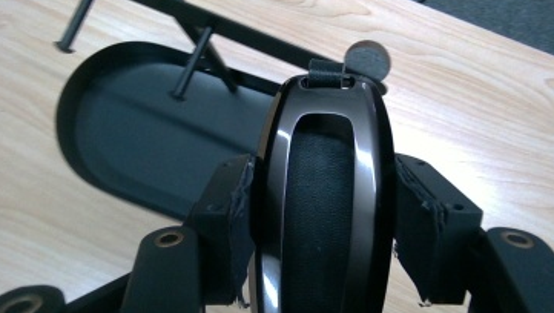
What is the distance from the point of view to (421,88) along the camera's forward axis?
340 millimetres

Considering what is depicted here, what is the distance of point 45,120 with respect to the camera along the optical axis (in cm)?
36.2

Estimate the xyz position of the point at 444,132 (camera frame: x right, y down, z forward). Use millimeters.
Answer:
(171, -24, 333)

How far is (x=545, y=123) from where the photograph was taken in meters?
0.327

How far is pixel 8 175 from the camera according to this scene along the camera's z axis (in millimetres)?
358

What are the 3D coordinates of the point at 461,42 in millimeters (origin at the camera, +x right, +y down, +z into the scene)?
(194, -120, 342)

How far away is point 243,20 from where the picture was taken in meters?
0.361

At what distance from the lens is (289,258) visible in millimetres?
85

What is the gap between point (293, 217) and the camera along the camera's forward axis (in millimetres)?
85

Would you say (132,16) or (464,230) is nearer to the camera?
(464,230)

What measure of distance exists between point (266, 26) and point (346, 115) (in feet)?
0.996

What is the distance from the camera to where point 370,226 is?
8.0 centimetres

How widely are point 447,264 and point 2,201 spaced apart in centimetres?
43.1

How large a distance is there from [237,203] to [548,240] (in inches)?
14.70

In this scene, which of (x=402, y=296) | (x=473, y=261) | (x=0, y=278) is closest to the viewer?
(x=473, y=261)

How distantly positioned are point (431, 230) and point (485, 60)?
34.7 cm

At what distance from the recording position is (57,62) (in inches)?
14.54

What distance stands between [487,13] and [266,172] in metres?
1.166

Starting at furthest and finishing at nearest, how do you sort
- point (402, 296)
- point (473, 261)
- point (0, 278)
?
point (0, 278), point (402, 296), point (473, 261)

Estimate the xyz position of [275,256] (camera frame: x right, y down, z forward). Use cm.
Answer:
(0.0, 2.6, 8.5)

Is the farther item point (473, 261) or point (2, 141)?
point (2, 141)

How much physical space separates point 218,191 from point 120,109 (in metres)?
0.324

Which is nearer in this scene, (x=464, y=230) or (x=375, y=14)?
(x=464, y=230)
